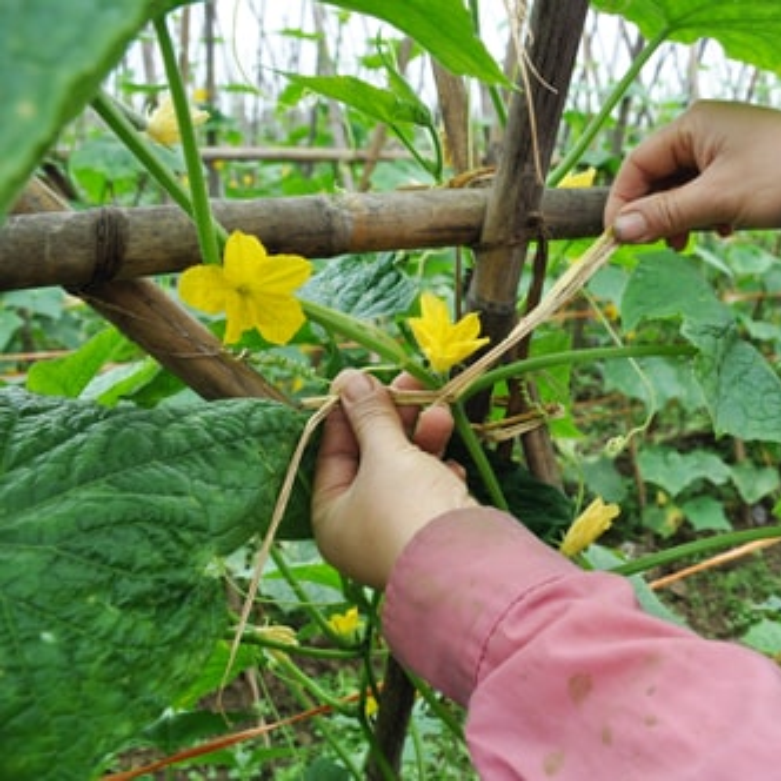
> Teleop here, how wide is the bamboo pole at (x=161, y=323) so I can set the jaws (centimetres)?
3.0 centimetres
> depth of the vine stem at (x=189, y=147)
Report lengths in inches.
32.5 inches
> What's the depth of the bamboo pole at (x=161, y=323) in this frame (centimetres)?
88.6 centimetres
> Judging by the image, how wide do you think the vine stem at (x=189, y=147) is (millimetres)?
7 millimetres
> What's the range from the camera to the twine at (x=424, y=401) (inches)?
38.0 inches
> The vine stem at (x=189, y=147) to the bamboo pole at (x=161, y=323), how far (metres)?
0.110 metres
